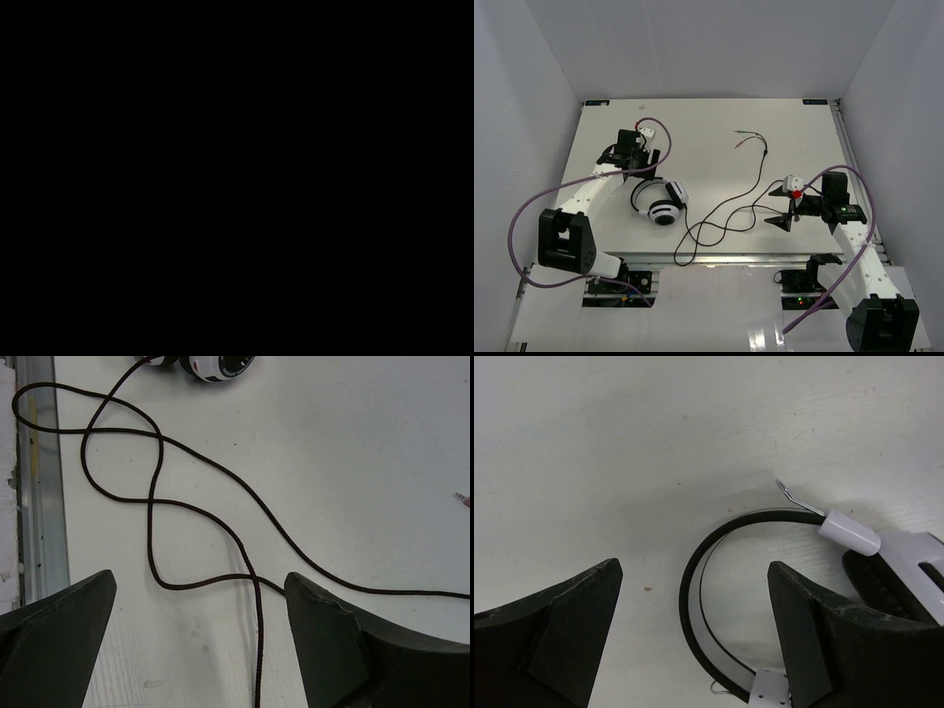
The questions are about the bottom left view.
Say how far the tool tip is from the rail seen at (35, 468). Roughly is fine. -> ~26 cm
